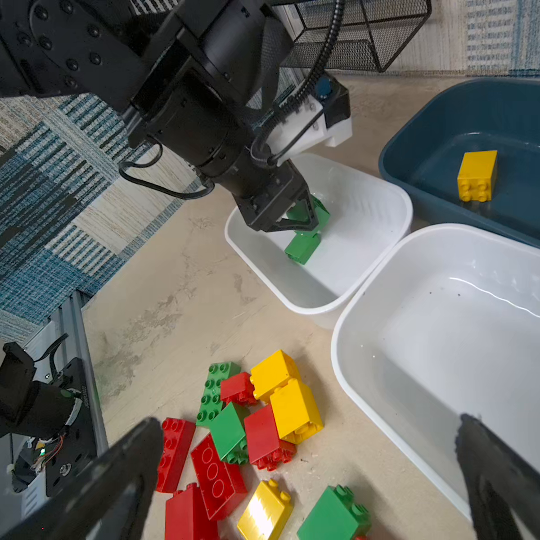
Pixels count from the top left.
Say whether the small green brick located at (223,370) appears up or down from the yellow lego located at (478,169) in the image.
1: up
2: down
2
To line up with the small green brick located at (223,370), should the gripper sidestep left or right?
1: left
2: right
1
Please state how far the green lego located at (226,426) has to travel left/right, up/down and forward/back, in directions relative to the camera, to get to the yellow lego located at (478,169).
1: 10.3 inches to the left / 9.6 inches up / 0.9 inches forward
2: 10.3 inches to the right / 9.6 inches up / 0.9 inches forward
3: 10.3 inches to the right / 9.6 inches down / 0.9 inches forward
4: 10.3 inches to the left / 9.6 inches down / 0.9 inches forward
2
